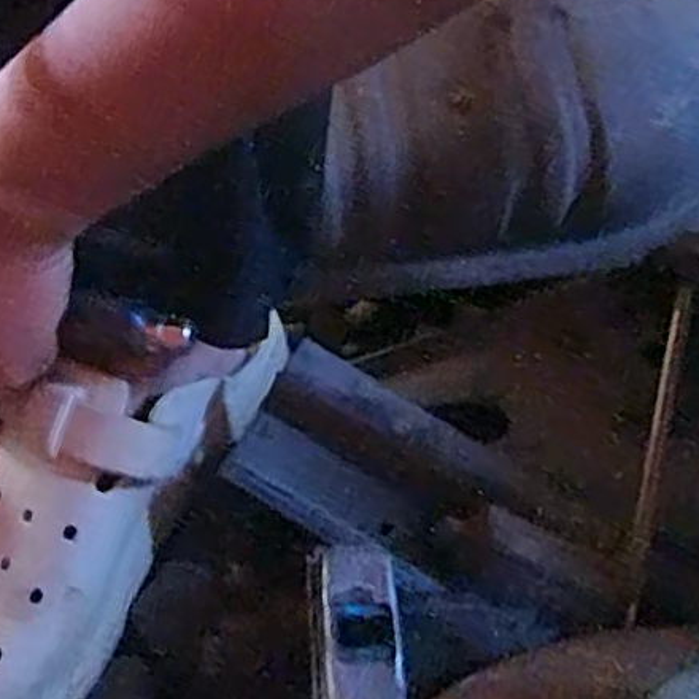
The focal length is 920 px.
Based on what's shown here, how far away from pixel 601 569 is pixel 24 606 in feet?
0.763

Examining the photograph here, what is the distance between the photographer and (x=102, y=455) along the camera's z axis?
365 mm

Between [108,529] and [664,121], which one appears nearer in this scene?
[108,529]

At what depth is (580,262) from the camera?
0.508 m

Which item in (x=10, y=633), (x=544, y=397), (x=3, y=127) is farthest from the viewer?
(x=544, y=397)

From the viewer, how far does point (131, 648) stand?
1.289 feet

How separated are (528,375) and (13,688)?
282mm

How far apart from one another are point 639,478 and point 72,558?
247mm

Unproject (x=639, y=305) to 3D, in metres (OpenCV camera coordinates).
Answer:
(0.146, -0.024, 0.494)

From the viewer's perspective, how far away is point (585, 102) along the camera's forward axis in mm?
477

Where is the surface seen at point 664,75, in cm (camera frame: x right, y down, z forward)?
(15.7, -13.9, 47.7)

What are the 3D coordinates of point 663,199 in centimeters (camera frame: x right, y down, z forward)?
(16.4, -8.1, 50.9)

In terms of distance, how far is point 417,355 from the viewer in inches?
19.71

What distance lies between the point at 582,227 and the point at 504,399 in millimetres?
101

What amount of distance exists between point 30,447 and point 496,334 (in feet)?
0.825

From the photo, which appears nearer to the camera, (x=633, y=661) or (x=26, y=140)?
(x=26, y=140)

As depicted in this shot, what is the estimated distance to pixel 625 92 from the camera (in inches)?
18.79

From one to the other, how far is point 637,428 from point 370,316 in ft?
0.463

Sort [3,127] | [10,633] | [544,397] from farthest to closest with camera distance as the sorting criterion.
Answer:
[544,397] > [10,633] > [3,127]

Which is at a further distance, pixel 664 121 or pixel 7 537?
pixel 664 121

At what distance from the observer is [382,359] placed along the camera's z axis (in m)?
0.499

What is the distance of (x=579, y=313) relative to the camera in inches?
19.79

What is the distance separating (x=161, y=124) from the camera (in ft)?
0.833
